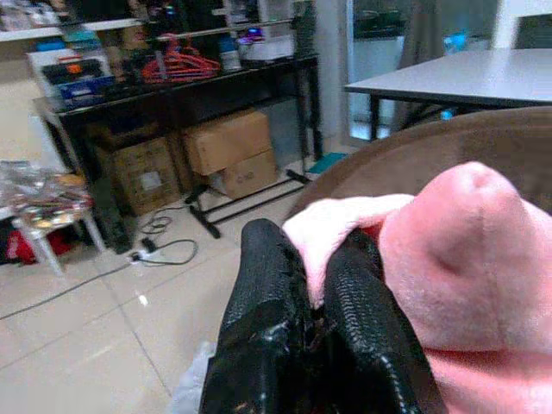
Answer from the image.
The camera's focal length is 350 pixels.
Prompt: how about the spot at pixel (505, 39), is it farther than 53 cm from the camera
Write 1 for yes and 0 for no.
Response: 1

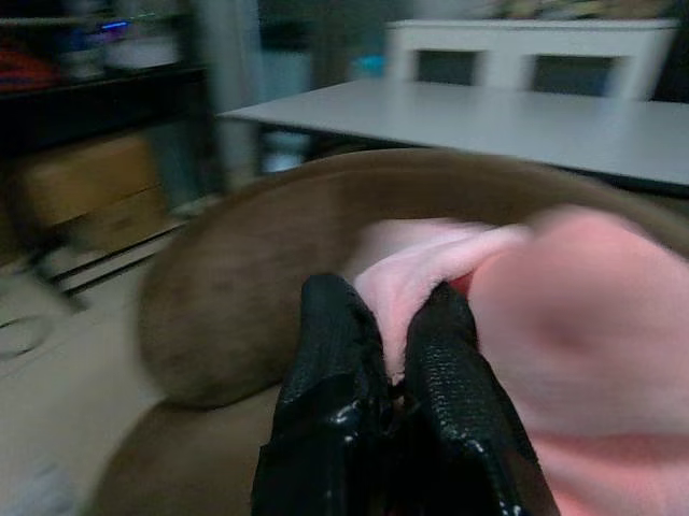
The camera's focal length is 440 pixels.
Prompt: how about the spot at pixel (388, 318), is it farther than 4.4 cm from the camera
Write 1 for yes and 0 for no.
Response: 1

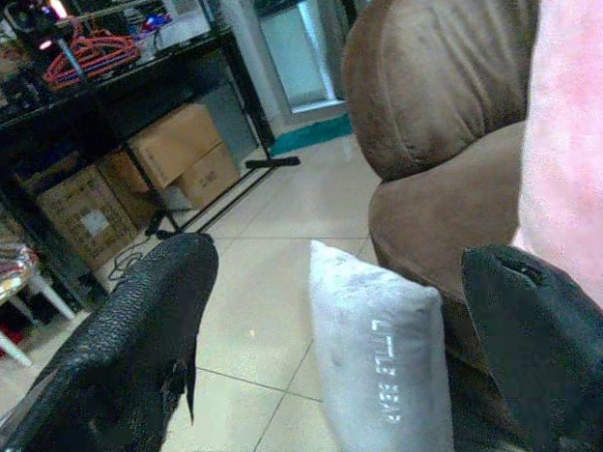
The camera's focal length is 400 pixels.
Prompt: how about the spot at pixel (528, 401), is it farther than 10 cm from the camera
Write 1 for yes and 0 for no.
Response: 0

